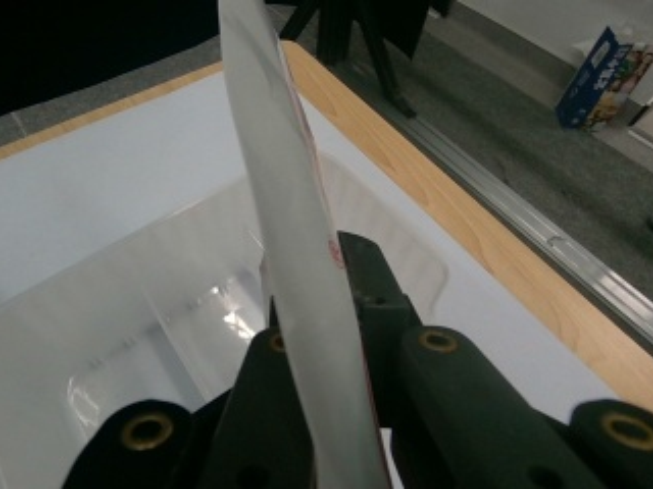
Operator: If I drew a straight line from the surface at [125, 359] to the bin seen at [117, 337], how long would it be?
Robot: Roughly 17 millimeters
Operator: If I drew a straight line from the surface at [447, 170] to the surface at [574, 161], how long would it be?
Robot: Roughly 389 millimeters
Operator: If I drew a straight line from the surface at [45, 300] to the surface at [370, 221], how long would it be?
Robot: Roughly 197 millimeters
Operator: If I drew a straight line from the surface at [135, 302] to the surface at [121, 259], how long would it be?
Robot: Roughly 43 millimeters
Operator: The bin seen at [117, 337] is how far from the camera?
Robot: Roughly 293 millimeters
